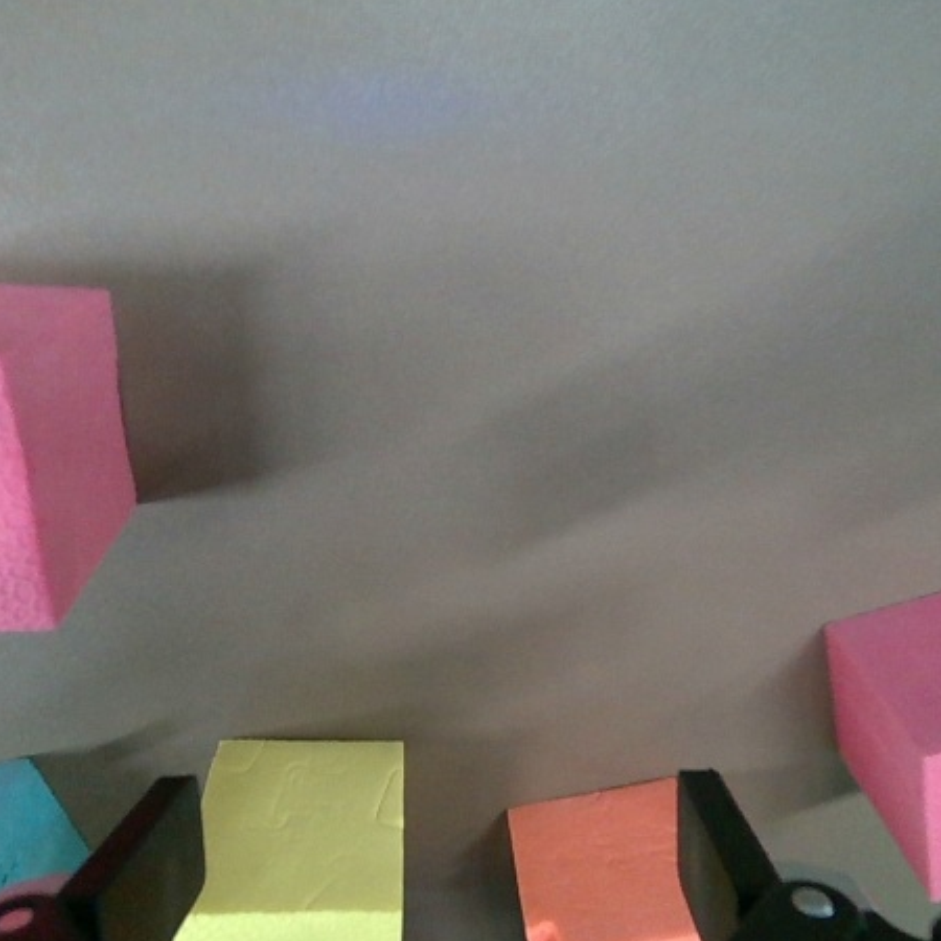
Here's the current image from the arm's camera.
Input: State the up/down offset of the orange block at (607, 919) from the gripper's pointing line in the end effector's frame. (in centimetres)
Output: down: 7.7
Input: How much approach distance remains between the fingertips and the yellow block at (302, 818) in centimetres? Leave out the unit.
Output: 6.9
Input: How do I reposition the tool tip sideways and up or down so it's aimed at the yellow block at (302, 818) in centimetres?
Output: left: 4.5, down: 4.6
Input: Should the hand be moved left or right to match up with the orange block at (607, 919)?
Output: right
Input: How far ahead along the tool axis is the orange block at (607, 919) from the TCP in centimetres? Leave out the unit.
Output: 6.7
